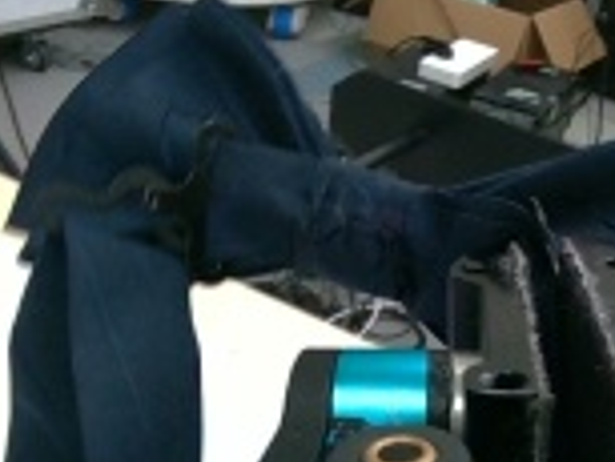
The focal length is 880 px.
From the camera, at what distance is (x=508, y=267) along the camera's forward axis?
0.377 feet

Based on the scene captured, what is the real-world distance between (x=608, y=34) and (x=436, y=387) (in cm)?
285.9

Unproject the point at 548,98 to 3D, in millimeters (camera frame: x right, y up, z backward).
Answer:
(492, 270, -1739)

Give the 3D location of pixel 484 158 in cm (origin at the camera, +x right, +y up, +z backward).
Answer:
(4.3, 1.8, -21.0)

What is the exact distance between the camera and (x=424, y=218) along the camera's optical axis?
0.450 feet

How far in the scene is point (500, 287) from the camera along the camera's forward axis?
0.10 meters

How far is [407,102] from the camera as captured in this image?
0.22 meters

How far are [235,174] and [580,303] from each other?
0.207ft

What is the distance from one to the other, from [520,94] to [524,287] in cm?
170.3

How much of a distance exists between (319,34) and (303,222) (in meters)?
2.95

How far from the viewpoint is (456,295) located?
0.11m

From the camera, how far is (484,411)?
7.9 centimetres

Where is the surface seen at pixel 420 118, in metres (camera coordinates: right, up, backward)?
(0.029, 0.028, -0.219)

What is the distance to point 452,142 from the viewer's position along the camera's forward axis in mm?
214

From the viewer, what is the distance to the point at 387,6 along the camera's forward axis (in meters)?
2.64

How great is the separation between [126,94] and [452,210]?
0.06m

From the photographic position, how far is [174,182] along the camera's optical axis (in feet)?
0.46
